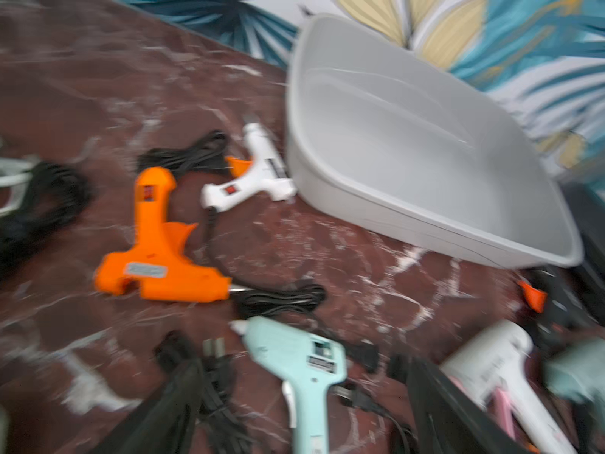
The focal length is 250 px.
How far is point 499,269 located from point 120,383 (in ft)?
1.720

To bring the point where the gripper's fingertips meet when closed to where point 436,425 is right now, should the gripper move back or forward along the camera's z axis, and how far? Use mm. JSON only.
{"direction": "back", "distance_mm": 17}

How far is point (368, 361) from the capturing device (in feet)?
0.864

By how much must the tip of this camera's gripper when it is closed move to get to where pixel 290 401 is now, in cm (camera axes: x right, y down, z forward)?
(-1.1, 9.0, 12.3)

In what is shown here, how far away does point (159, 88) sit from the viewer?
329mm

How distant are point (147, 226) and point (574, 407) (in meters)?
0.523

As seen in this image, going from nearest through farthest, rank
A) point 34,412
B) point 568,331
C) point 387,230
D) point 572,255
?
1. point 34,412
2. point 387,230
3. point 572,255
4. point 568,331

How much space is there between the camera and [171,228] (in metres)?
0.239

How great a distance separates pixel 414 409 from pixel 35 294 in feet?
0.899

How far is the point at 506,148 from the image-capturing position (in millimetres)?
498

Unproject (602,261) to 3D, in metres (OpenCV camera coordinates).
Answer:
(0.545, 0.059, 0.456)

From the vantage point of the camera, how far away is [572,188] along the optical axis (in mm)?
513

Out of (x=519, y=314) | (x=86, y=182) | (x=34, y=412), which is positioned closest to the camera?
(x=34, y=412)

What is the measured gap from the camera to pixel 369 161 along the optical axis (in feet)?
1.345

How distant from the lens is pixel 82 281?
0.216 meters

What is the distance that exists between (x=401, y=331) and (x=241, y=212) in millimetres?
233

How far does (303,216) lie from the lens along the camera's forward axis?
1.068 ft

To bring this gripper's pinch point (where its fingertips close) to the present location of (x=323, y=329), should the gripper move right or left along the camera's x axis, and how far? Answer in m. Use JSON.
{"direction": "right", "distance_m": 0.022}

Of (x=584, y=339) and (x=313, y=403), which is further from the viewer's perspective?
(x=584, y=339)

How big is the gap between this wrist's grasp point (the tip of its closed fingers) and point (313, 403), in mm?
152

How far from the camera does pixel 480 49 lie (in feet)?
1.463

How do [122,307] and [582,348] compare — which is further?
[582,348]

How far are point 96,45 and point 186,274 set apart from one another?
1.037 feet

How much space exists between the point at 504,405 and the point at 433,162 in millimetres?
357

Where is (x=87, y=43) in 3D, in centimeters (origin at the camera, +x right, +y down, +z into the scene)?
(-26.9, -21.5, 31.9)

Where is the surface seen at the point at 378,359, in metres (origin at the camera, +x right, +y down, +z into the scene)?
(0.082, 0.133, 0.273)

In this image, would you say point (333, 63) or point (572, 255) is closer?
point (572, 255)
